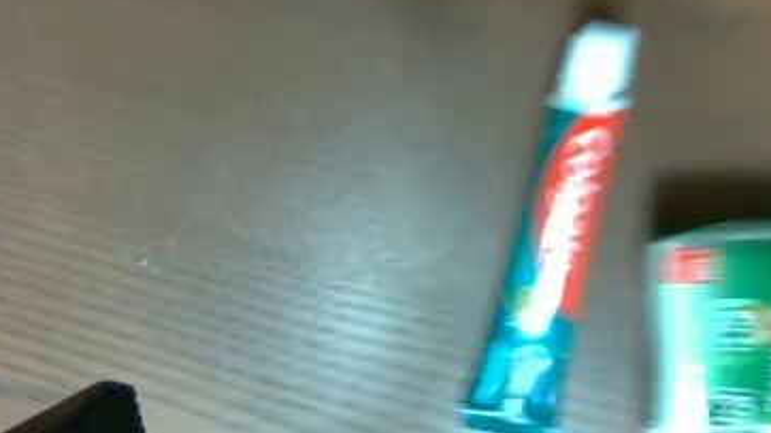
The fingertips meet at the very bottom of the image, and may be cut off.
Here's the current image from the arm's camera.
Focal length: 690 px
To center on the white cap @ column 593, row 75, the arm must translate right.
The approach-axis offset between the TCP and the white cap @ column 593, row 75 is 5.1 in.
